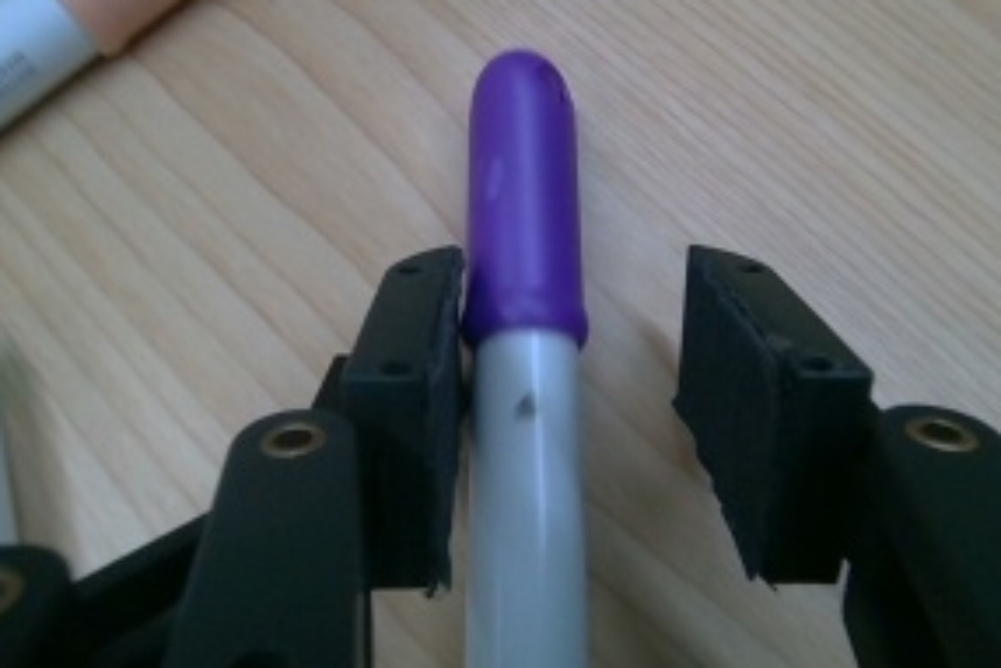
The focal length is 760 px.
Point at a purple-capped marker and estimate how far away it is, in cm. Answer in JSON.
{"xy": [523, 323], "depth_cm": 8.6}
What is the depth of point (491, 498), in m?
0.079
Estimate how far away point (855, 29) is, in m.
0.138
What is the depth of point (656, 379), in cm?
11.2
